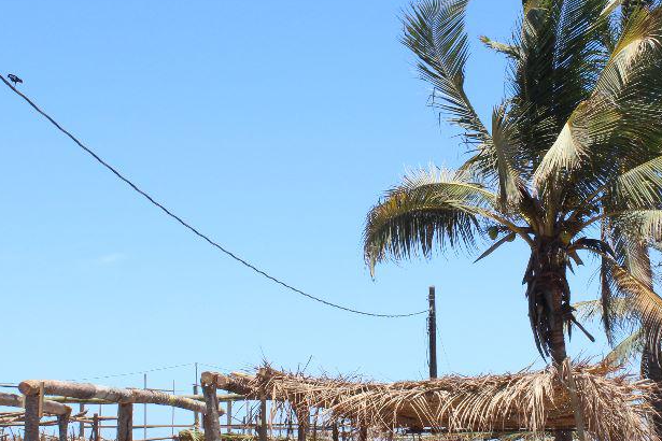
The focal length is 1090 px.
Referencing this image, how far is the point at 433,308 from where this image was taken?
28.6m

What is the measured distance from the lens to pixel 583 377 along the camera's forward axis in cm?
1036

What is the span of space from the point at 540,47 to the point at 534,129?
1068mm

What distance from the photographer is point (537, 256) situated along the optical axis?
1417cm

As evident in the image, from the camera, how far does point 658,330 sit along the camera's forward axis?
12.9 metres

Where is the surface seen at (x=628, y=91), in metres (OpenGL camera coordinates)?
(3.64, 1.58, -13.14)

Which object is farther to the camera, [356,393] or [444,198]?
[444,198]

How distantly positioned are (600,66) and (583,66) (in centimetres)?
25

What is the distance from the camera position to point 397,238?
15.1 metres

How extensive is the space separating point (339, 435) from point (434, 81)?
4.71 meters

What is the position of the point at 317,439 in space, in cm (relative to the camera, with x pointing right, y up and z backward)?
(-21, -337, -1678)

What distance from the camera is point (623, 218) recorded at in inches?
529

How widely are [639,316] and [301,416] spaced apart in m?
4.47

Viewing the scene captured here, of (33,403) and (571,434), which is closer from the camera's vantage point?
(33,403)

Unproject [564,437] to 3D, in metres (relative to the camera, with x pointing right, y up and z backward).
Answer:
(3.02, -2.81, -13.93)

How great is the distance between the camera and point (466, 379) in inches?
449

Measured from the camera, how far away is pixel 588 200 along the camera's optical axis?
13.8 metres

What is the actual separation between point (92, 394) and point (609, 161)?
22.5ft

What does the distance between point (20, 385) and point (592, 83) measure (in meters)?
8.03

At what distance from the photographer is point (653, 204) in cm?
1319
